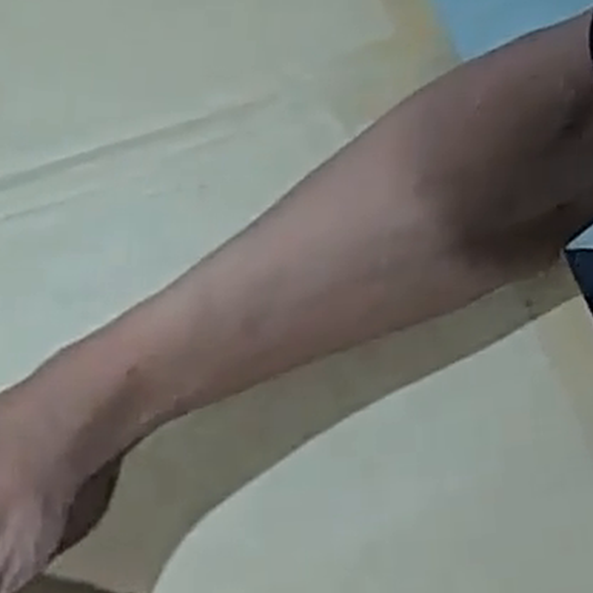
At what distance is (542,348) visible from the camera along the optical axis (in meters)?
0.443

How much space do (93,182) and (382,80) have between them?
0.493ft

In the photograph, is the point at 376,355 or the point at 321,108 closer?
the point at 376,355

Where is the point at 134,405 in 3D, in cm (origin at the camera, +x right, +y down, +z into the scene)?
(-5.8, 3.8, 39.1)

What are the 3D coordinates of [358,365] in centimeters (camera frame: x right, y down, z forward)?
(2.6, 2.8, 44.3)

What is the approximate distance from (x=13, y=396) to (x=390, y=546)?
150mm

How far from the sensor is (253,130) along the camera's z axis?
1.676 feet

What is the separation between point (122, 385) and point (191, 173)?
146 millimetres

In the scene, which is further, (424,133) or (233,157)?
(233,157)

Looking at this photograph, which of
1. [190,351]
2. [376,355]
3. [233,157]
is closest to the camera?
[190,351]

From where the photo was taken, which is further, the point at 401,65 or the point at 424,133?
the point at 401,65

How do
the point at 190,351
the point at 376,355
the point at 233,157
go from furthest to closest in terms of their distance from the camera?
1. the point at 233,157
2. the point at 376,355
3. the point at 190,351

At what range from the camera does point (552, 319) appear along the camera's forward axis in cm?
44.6

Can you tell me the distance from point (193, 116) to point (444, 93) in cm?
15.0

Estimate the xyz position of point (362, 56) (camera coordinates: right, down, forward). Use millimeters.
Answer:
(33, -122, 528)

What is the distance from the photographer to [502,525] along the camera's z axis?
41.5 centimetres

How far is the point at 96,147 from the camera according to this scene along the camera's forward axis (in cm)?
51.4

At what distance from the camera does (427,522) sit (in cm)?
41.7

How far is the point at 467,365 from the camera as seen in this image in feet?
1.454

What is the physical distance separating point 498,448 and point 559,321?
6.1 cm

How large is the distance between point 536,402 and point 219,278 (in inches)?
5.50

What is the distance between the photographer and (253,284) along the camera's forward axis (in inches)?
15.78

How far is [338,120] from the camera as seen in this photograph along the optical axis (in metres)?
0.513
